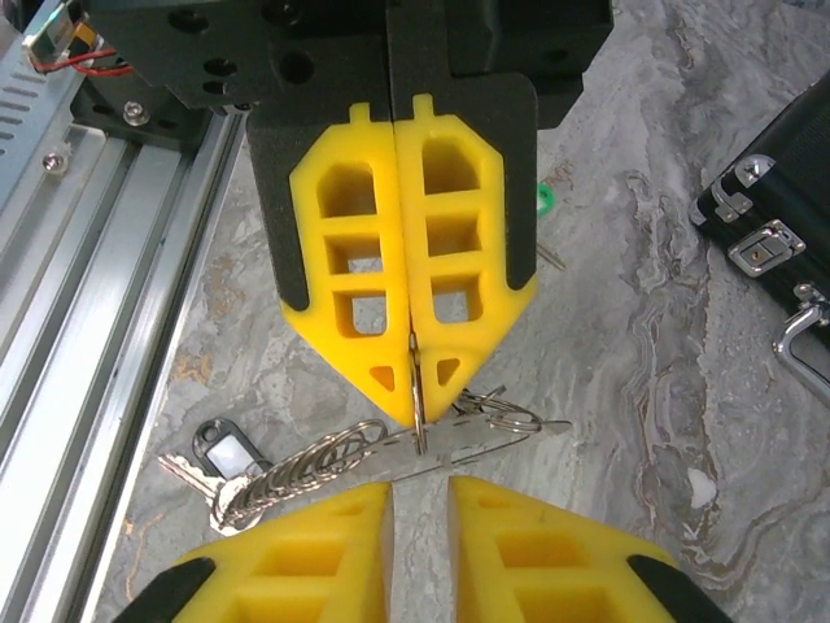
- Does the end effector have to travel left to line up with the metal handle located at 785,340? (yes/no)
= No.
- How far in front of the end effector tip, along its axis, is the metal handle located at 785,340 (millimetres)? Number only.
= 217
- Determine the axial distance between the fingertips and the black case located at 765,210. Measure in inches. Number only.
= 9.6
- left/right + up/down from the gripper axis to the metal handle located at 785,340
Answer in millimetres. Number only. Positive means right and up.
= [240, -84]
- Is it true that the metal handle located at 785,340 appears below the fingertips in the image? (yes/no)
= No.
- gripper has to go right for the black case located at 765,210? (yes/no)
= Yes.
